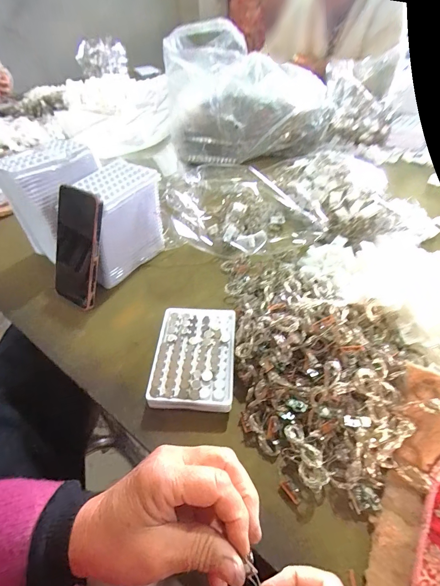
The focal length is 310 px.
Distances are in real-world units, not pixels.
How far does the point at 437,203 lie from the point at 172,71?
652 millimetres

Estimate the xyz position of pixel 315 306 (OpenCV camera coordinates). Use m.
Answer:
(0.114, 0.016, 0.366)

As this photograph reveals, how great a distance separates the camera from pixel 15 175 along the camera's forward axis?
1.333 ft

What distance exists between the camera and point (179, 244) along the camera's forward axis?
54.9cm

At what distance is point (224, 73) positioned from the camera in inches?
27.56

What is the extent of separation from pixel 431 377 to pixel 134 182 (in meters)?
0.447

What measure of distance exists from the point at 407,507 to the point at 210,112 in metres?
0.773

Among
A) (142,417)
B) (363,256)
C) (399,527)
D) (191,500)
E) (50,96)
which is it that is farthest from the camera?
(50,96)

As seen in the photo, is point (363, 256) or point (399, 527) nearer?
point (399, 527)

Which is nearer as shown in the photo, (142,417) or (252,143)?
(142,417)

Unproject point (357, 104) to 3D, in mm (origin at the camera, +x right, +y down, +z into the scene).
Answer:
(341, -467, 765)

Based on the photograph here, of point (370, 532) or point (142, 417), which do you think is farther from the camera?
point (142, 417)

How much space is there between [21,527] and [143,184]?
1.349 ft

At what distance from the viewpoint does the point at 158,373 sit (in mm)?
355

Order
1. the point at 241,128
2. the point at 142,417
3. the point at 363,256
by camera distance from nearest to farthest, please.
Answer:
the point at 142,417 → the point at 363,256 → the point at 241,128

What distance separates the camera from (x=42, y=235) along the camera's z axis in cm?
48.5

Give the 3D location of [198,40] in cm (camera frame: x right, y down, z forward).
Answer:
(-4.8, -55.2, 67.7)

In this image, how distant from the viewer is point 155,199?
1.599ft

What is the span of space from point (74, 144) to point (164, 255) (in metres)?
0.211

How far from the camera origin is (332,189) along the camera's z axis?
529mm

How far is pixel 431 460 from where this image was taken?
0.962 ft

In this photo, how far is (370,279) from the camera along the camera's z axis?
0.414 metres

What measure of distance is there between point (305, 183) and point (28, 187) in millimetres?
447
